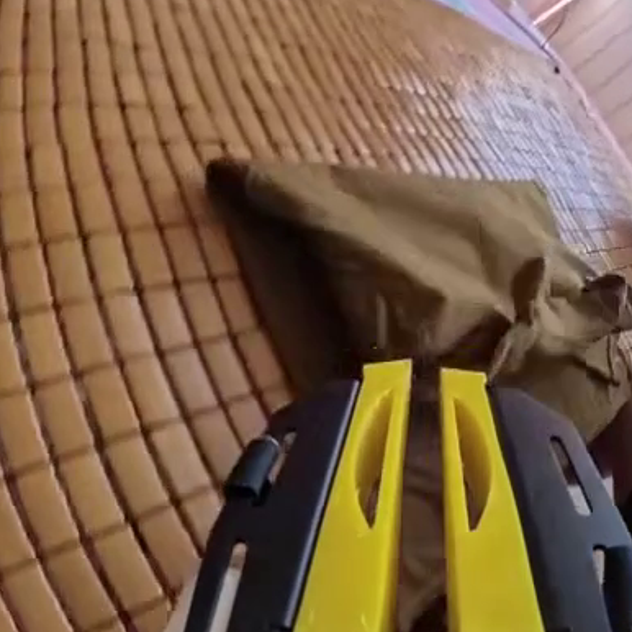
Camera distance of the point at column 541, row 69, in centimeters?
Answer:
The camera is 100.0 cm from the point at column 541, row 69.
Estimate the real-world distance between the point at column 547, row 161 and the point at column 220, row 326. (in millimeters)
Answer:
It comes to 673 mm.
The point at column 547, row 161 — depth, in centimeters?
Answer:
I'd say 70.7 cm.
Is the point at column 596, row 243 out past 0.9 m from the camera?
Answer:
no
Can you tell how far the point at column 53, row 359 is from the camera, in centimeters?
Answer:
Approximately 23.2 cm.
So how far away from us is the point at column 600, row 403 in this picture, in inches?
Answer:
Somewhere near 17.4 in.
